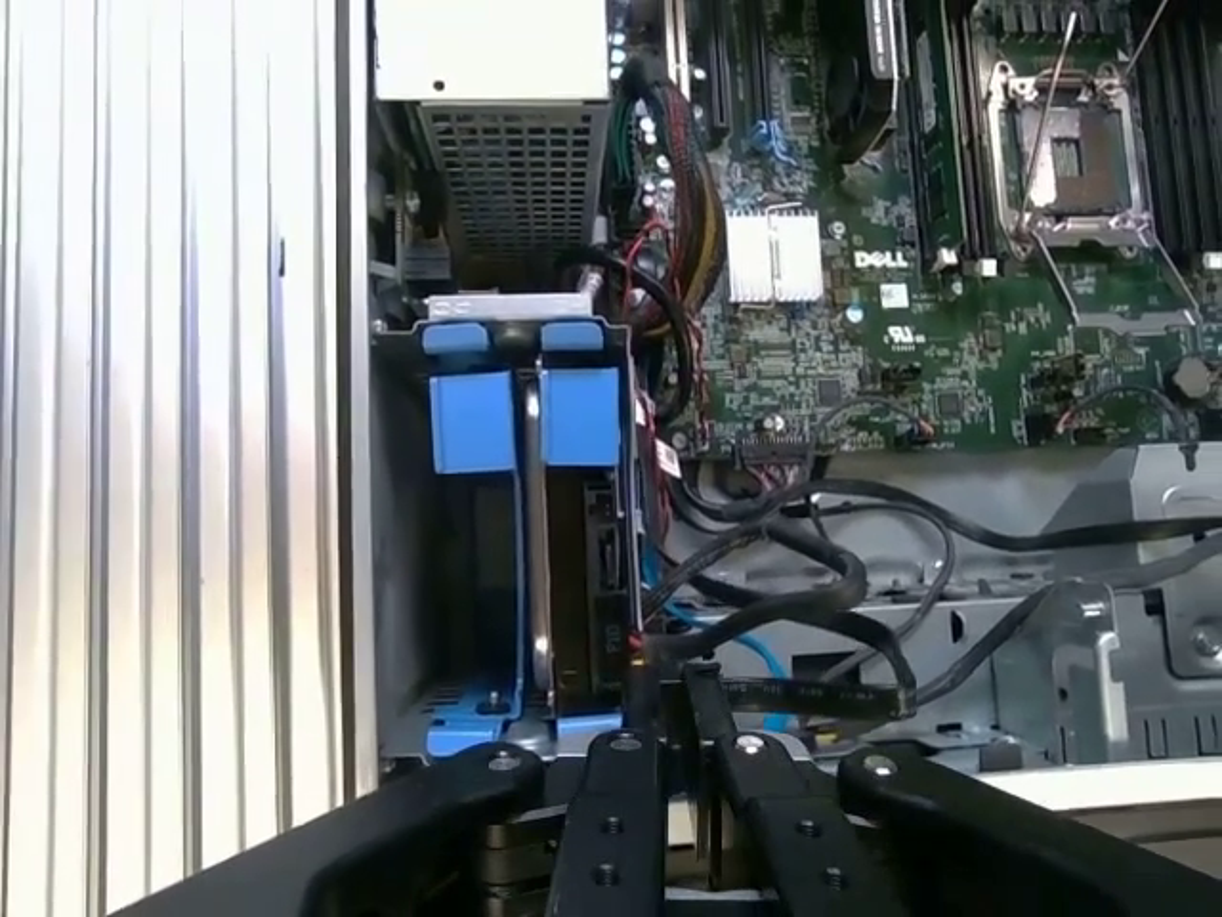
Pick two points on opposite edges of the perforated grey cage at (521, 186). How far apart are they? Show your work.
True span ≈ 5.0 cm
Edges: (448, 188), (599, 185)
Span in the image = √((599 - 448)² + (188 - 185)²) = 151 px
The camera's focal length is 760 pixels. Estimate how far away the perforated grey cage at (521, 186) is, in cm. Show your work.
Distance = focal length · true span / span in the image = 760 · 5.0 / 151 = 25.2 cm
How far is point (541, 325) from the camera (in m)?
0.206
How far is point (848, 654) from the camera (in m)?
0.261
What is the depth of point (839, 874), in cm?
7.6
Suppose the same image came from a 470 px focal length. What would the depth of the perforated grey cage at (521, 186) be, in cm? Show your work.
Distance = focal length · true span / span in the image = 470 · 5.0 / 151 = 15.6 cm
